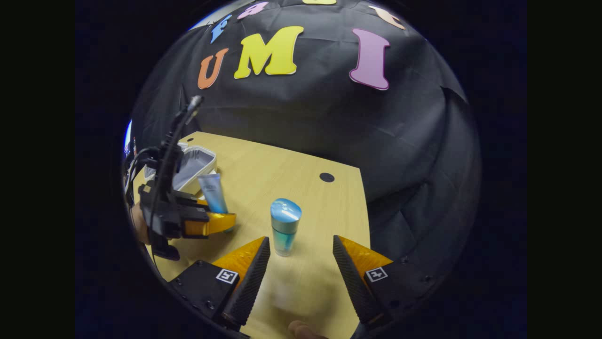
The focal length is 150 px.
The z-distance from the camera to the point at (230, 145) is 653 mm.
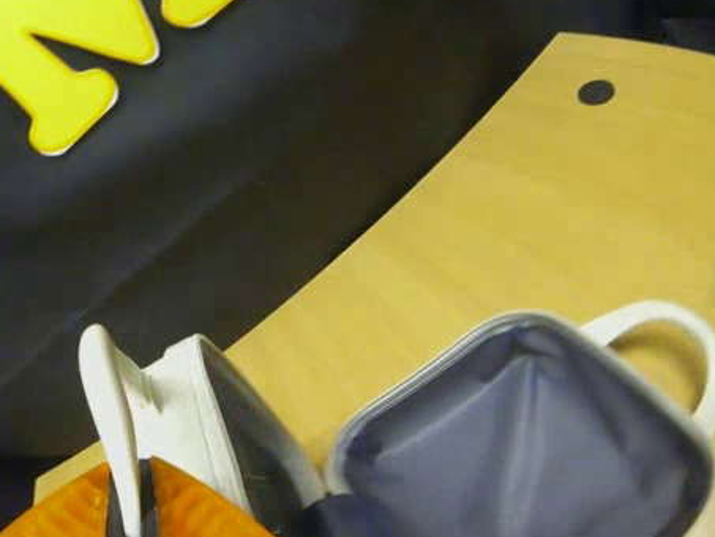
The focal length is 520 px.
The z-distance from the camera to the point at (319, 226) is 623 mm.
